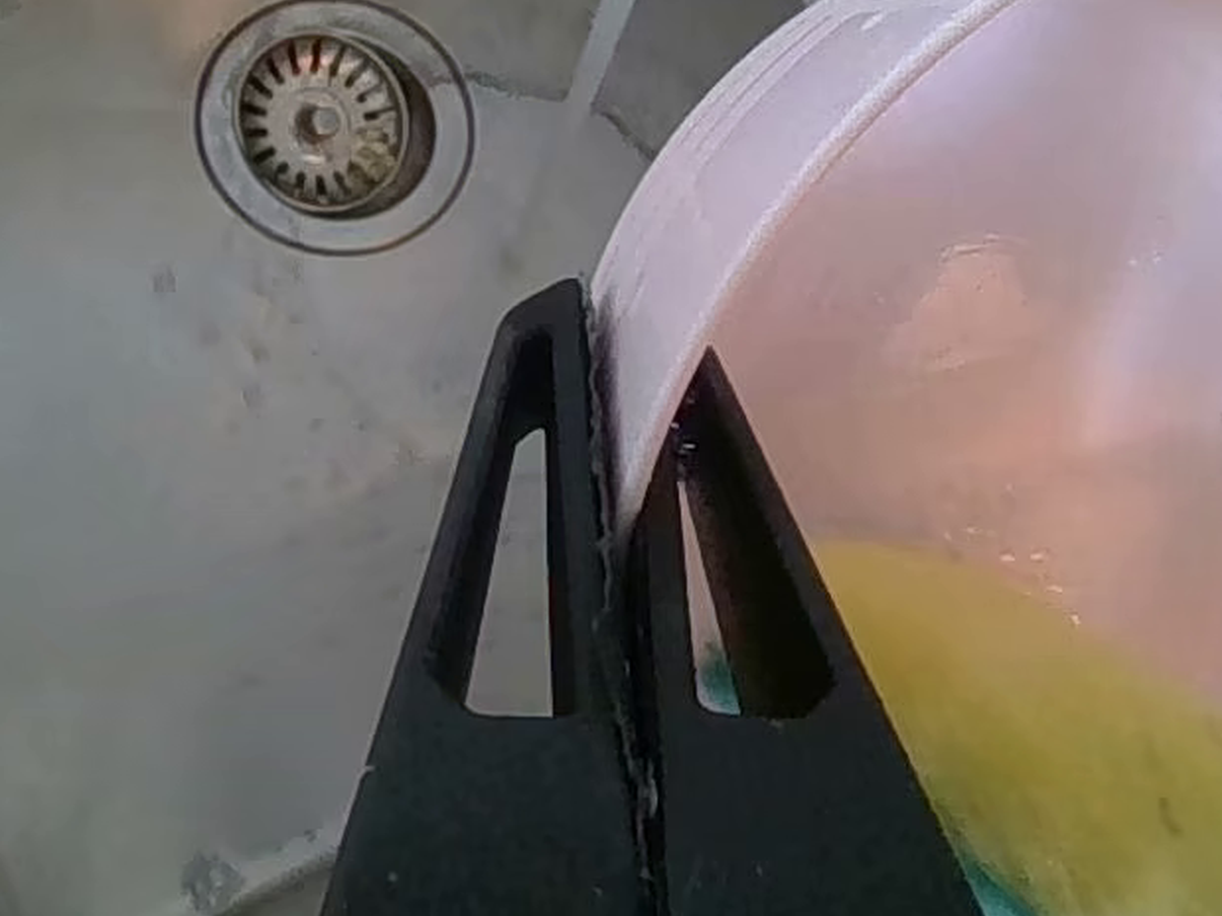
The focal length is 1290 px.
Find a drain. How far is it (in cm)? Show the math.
Pixel: (334, 111)
Opposite edges: (198, 125), (470, 125)
Apparent size = 470 - 198 = 272 px
Actual size ~ 11.6 cm
Distance = focal length * actual size / apparent size = 1290 * 11.6 / 272 = 55.0 cm
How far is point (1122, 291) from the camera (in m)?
0.169
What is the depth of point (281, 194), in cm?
53.6
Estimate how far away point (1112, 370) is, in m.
0.174
